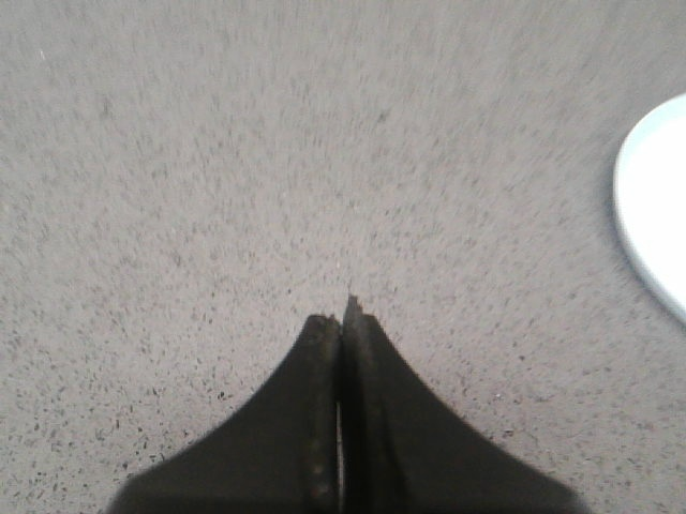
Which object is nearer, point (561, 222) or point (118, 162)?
point (561, 222)

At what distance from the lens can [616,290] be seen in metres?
0.282

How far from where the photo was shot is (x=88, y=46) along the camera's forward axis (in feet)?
1.262

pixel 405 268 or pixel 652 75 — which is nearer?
pixel 405 268

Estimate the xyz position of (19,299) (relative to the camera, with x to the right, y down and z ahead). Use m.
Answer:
(-0.170, 0.035, 0.278)

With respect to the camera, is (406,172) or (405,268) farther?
(406,172)

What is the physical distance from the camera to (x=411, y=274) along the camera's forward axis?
286 millimetres

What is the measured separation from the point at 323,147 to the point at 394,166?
48mm

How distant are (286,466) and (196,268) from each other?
0.237 metres

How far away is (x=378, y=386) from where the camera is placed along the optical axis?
86mm

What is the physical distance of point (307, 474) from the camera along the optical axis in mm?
61

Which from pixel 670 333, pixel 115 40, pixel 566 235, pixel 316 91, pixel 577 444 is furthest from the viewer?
pixel 115 40

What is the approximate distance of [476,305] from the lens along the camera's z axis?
0.906 feet

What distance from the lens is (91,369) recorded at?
0.258m

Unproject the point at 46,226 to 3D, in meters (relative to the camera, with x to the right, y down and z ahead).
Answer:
(-0.169, -0.004, 0.302)

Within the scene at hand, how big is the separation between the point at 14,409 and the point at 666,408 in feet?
1.002

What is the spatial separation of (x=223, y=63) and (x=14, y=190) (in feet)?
0.517

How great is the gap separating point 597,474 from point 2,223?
1.098ft

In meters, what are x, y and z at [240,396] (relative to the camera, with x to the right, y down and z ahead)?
(-0.049, 0.078, 0.251)

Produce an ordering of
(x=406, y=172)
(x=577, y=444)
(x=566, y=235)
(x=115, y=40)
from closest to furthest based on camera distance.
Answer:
(x=577, y=444) < (x=566, y=235) < (x=406, y=172) < (x=115, y=40)

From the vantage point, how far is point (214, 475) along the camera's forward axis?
2.37 inches

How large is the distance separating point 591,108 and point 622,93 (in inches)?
1.10

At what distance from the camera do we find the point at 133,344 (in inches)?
10.42
